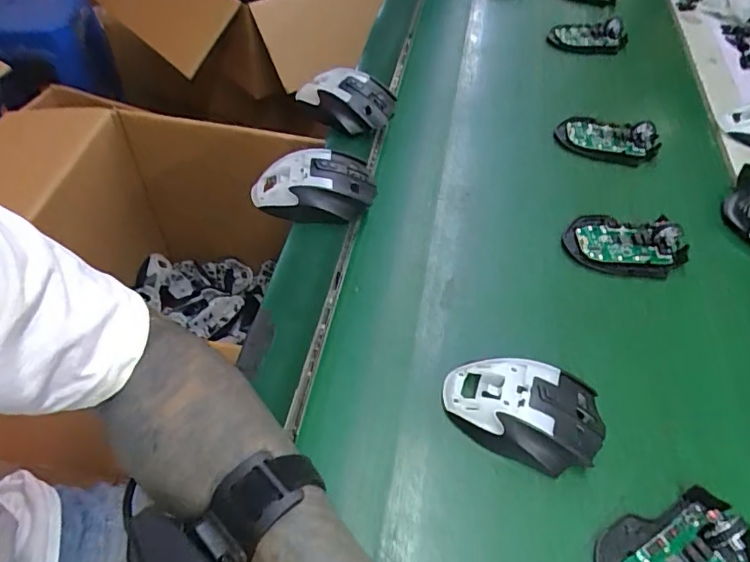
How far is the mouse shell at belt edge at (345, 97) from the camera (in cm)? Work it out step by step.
Endpoints: (317, 75), (382, 127)
Real span ≈ 9.3 cm
Apparent span = √((382 - 317)² + (127 - 75)²) = 83 px
Focal length ≈ 520 px
Depth = focal length · real span / apparent span = 520 · 9.3 / 83 = 58.3 cm
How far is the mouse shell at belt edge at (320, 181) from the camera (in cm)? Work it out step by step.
Endpoints: (250, 189), (377, 192)
Real span ≈ 12.0 cm
Apparent span = √((377 - 250)² + (192 - 189)²) = 127 px
Depth = focal length · real span / apparent span = 520 · 12.0 / 127 = 49.1 cm
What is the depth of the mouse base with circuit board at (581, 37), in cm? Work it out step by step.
Endpoints: (549, 44), (627, 33)
Real span ≈ 11.2 cm
Apparent span = √((627 - 549)² + (44 - 33)²) = 79 px
Depth = focal length · real span / apparent span = 520 · 11.2 / 79 = 73.7 cm
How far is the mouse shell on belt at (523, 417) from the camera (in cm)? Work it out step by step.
Endpoints: (445, 377), (602, 446)
Real span ≈ 12.5 cm
Apparent span = √((602 - 445)² + (446 - 377)²) = 171 px
Depth = focal length · real span / apparent span = 520 · 12.5 / 171 = 38.0 cm
